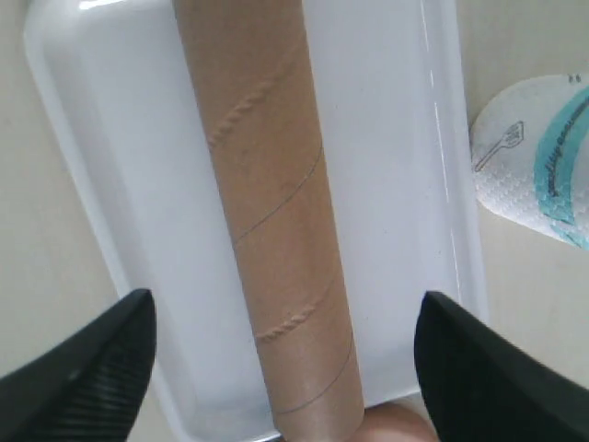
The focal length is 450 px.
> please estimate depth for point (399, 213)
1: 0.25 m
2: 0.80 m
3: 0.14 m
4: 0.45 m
1
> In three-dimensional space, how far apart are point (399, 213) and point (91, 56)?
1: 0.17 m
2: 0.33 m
1
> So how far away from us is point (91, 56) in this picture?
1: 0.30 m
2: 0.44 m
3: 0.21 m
3
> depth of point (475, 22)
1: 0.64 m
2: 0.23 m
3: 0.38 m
2
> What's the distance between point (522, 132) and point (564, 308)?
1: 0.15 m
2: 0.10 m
1
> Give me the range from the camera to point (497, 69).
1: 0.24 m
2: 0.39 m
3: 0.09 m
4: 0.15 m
1
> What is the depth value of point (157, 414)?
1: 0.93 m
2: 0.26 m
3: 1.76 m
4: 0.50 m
2
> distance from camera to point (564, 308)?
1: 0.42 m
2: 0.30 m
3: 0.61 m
2
